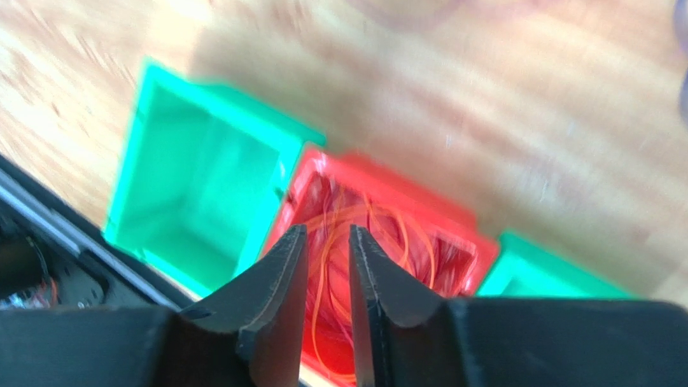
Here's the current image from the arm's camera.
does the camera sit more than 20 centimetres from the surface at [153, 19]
yes
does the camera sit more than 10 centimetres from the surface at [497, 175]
yes
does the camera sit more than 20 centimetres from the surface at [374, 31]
yes
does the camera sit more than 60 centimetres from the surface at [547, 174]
no
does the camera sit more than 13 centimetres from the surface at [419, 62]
yes
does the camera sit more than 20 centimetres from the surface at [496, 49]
yes
